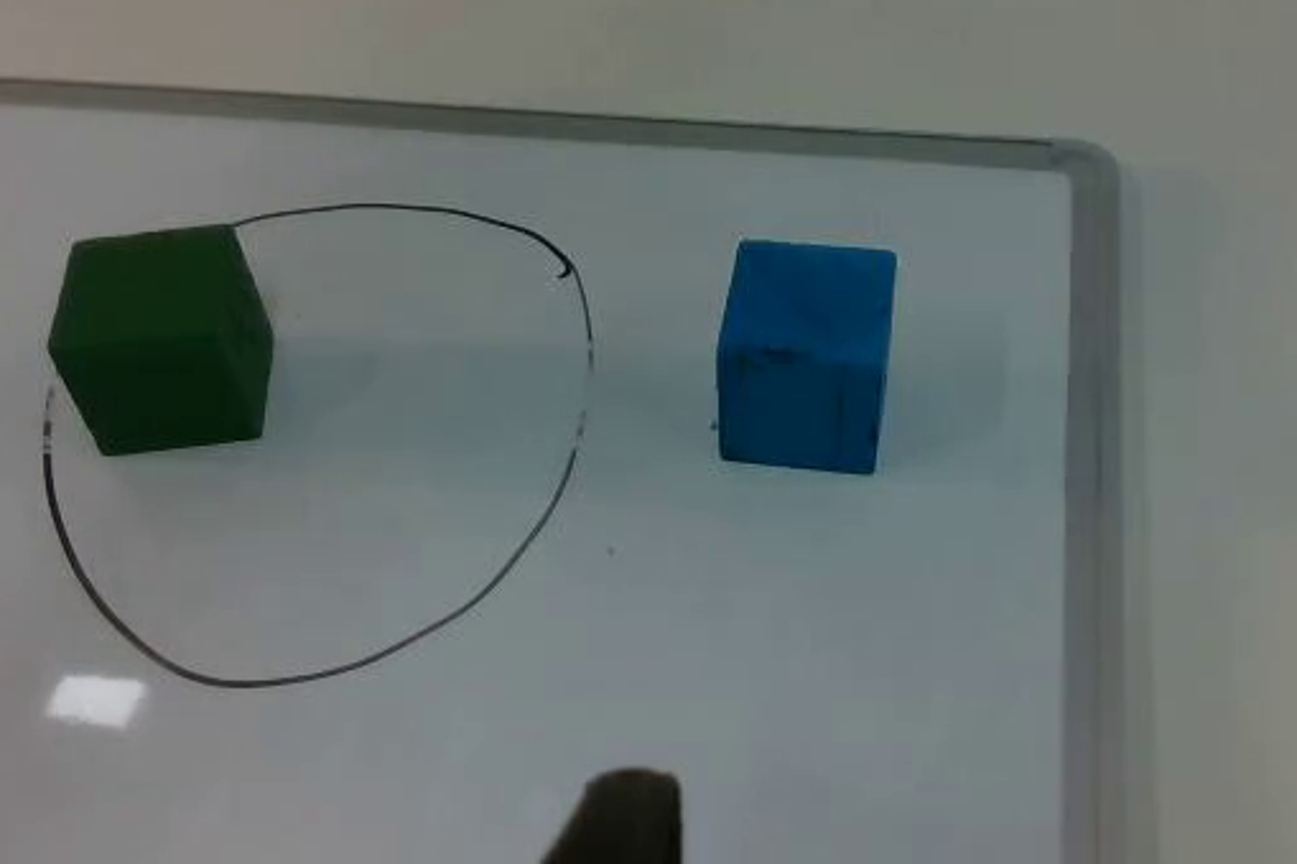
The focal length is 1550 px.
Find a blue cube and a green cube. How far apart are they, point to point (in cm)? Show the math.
Blue cube: at (806, 355), depth ≈ 44.1 cm
Green cube: at (164, 340), depth ≈ 45.6 cm
Difference in the image plane ≈ 18.7 cm
Depth difference = 45.6 - 44.1 = 1.5 cm
Total distance = √(difference in the image plane² + depth difference²) = √(18.7² + 1.5²) = 18.8 cm
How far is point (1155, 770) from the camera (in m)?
0.411
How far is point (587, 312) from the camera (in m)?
0.529
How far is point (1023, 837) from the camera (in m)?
0.395
